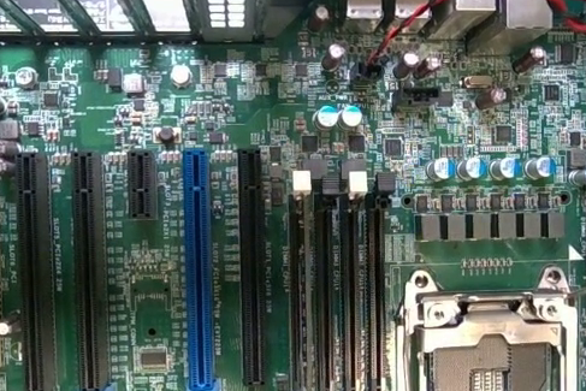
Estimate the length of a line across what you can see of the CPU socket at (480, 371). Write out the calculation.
Real span ≈ 7.5 cm
Opposite edges: (398, 371), (576, 371)
Apparent span = 576 − 398 = 178 px
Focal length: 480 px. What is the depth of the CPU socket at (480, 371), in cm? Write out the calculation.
Distance = focal length × real span / apparent span = 480 × 7.5 / 178 = 20.2 cm
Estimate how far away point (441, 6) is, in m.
0.170
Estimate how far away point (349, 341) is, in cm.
18.7
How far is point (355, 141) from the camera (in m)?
0.187
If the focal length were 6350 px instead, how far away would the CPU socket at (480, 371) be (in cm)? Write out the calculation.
Distance = focal length × real span / apparent span = 6350 × 7.5 / 178 = 267.6 cm
